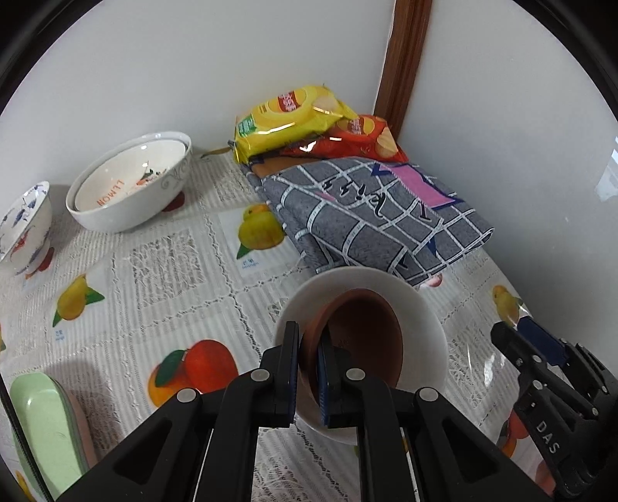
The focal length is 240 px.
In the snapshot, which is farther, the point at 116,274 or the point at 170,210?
the point at 170,210

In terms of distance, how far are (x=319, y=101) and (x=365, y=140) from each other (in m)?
0.094

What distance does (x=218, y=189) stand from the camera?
0.991 ft

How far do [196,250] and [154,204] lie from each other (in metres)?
0.078

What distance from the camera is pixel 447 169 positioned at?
41.7 cm

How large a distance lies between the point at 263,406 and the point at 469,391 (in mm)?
224

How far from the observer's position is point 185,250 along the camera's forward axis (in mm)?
234

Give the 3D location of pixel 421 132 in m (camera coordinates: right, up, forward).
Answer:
(0.267, 0.314, 0.433)

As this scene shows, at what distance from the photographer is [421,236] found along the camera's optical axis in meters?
0.245

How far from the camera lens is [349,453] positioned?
14.2 cm

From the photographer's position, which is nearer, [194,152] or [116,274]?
[116,274]

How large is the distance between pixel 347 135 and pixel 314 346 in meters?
0.338

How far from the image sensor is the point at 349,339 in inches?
5.33

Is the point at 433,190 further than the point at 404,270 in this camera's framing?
Yes

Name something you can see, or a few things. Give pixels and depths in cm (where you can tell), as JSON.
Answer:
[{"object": "blue-patterned bowl", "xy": [23, 228]}, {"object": "folded grey checked cloth", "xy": [371, 216]}, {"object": "white plate", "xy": [421, 309], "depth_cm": 16.2}, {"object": "brown clay bowl", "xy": [359, 340], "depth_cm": 13.3}]

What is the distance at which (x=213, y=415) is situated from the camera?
61 mm

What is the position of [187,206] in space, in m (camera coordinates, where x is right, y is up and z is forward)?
(-0.155, 0.083, 0.279)

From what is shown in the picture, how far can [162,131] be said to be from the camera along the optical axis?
11.74 inches
